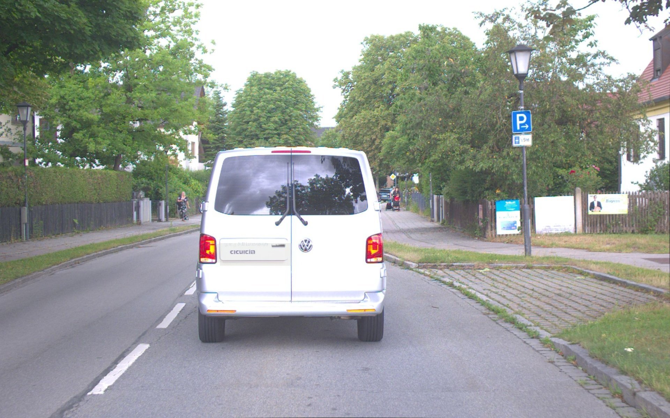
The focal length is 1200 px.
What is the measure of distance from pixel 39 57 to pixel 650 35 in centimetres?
1265

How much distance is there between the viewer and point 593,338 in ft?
37.2

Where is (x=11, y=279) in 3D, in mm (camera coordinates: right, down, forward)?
(-5717, 1330, 21280)

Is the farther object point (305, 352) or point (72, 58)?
point (72, 58)

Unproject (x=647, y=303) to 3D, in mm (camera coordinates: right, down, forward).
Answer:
(4004, 1253, 15208)

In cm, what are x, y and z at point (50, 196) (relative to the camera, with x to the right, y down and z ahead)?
(-893, -26, 3775)

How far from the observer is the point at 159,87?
160 feet

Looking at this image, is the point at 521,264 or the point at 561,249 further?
the point at 561,249

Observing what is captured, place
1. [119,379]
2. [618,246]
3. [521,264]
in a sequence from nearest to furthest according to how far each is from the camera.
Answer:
1. [119,379]
2. [521,264]
3. [618,246]

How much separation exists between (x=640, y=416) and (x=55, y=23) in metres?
14.4

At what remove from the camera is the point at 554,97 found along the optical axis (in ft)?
92.7

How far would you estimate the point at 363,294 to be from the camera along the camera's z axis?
36.2ft

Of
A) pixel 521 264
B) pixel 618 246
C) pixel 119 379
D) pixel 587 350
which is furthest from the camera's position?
pixel 618 246

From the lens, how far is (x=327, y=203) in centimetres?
1098

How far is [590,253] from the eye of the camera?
2523 centimetres

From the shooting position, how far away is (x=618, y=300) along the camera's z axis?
617 inches

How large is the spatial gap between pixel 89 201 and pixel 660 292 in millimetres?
30345

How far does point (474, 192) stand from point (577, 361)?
987 inches

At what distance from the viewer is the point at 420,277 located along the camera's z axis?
69.0ft

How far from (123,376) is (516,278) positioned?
11.1 m

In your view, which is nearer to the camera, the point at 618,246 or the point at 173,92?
the point at 618,246

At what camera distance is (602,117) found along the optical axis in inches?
1187

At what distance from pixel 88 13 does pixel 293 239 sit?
1048cm
